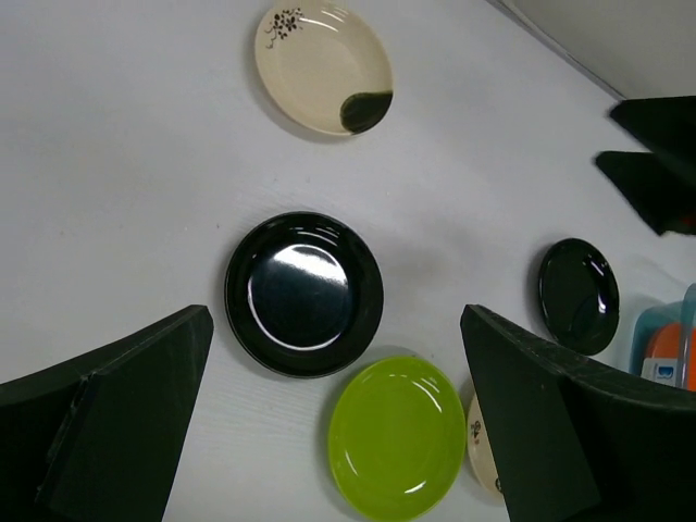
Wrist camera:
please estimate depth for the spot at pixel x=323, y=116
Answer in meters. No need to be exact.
That's 0.43 m.

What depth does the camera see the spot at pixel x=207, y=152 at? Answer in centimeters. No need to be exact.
38 cm, roughly.

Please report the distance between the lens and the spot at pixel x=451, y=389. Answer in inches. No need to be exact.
The camera is 17 in from the spot at pixel x=451, y=389.

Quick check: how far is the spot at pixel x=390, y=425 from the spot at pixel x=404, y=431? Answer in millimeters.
Roughly 16 mm.

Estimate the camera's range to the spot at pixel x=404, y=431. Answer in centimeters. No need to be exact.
It's 41 cm away.

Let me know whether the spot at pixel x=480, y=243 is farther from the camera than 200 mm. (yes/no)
Yes

